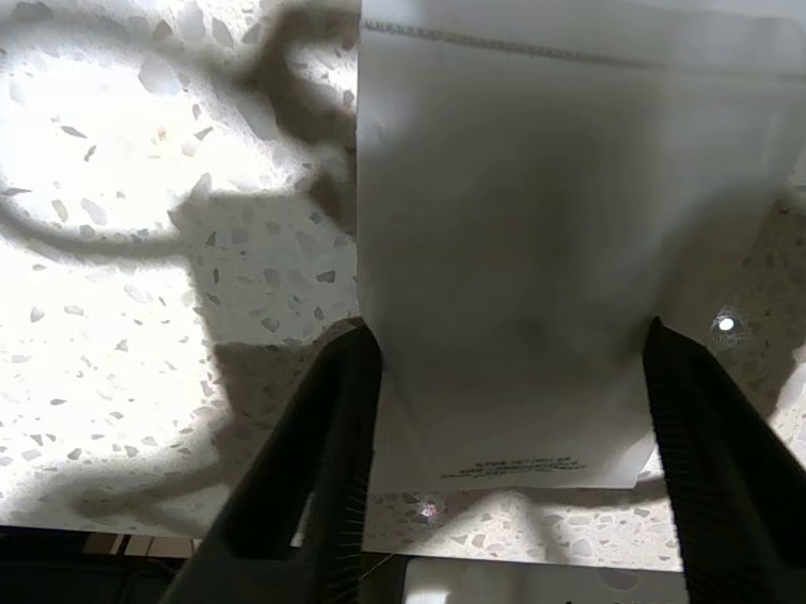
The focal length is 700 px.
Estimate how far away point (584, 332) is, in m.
0.14
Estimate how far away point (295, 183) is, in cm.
11.2
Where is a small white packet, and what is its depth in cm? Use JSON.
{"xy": [582, 122], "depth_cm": 10.9}
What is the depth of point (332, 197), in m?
0.11
